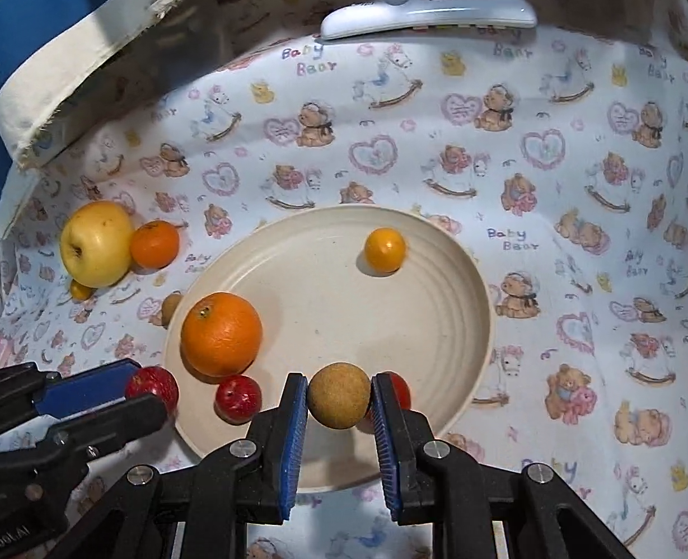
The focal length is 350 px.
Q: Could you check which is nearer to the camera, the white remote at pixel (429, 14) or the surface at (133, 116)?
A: the white remote at pixel (429, 14)
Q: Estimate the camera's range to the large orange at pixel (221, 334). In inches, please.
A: 6.9 in
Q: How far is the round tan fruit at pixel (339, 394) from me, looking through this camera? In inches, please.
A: 4.2 in
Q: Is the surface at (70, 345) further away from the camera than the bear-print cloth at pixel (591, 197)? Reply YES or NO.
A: YES
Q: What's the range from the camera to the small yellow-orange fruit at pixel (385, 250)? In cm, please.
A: 21.3 cm
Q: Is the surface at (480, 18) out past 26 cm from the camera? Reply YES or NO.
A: NO
